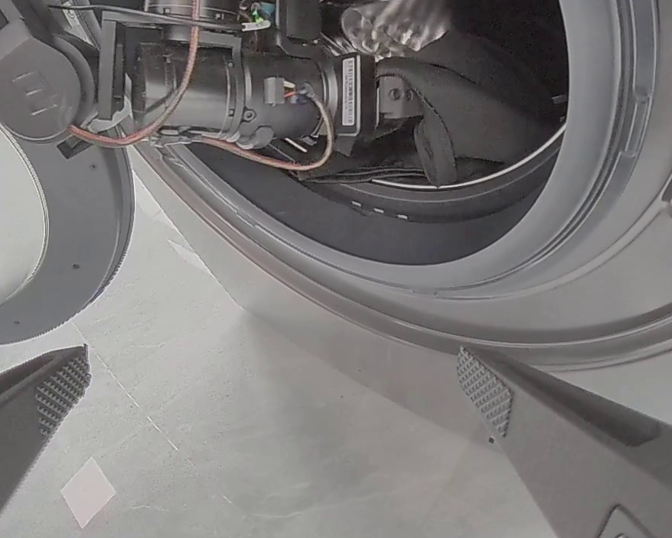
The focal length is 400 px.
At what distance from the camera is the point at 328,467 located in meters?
0.503

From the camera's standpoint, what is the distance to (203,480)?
524mm

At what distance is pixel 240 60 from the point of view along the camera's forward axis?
187 mm

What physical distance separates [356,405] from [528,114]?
0.423 meters

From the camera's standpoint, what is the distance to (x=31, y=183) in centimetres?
28.6

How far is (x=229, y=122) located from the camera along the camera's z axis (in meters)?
0.196

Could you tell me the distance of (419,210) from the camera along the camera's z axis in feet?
0.913

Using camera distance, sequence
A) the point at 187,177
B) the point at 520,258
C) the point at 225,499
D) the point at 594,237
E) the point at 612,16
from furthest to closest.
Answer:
the point at 225,499, the point at 187,177, the point at 520,258, the point at 594,237, the point at 612,16

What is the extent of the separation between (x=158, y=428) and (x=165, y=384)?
0.073 m

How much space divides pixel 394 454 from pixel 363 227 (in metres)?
0.333

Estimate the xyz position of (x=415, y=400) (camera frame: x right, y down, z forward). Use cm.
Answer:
(9.0, 14.8, 45.7)

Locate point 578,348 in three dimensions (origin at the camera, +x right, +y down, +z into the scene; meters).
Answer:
(0.123, 0.046, 0.198)

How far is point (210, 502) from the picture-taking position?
19.84 inches

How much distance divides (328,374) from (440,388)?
0.232 meters

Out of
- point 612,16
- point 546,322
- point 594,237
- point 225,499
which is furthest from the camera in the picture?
point 225,499

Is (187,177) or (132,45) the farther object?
(187,177)

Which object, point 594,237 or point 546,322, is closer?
point 594,237

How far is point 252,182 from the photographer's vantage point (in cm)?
31.5

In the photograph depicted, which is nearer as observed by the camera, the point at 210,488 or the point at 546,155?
the point at 546,155

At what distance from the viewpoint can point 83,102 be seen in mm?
152

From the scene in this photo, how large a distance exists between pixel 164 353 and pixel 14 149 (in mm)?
473

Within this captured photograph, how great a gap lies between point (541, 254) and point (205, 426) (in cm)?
54.5

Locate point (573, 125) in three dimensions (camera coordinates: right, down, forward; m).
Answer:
(0.071, -0.038, 0.105)
